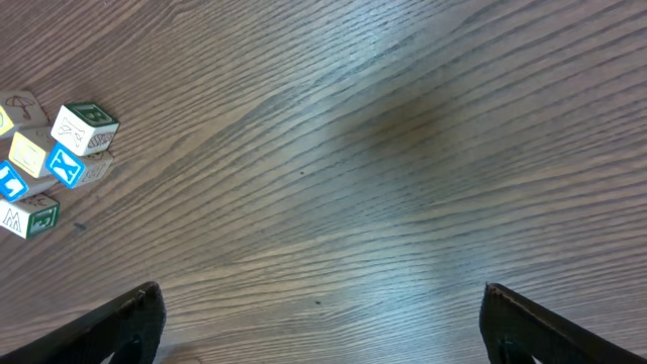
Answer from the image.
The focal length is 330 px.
**Question:** How far are the tips of the gripper jaws from the pale whitish block near (84, 129) (m)? Round it.
**Answer:** ~0.25 m.

